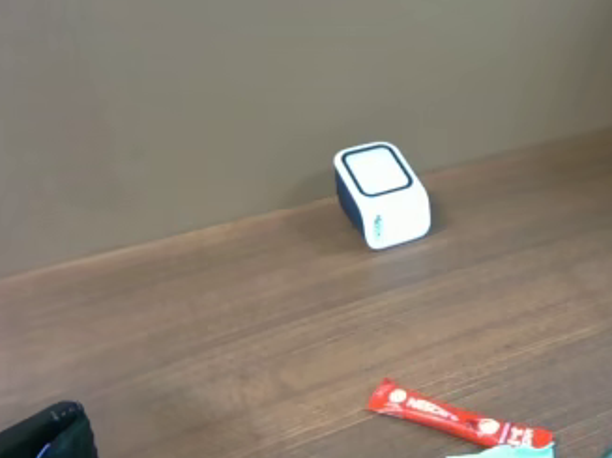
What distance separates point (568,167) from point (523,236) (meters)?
I'd say 0.204 m.
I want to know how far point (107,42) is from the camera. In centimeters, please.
Approximately 67.6 cm.
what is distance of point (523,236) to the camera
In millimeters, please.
Around 720 mm.
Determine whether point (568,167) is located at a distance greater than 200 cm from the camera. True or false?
false
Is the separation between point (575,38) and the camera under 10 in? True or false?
false
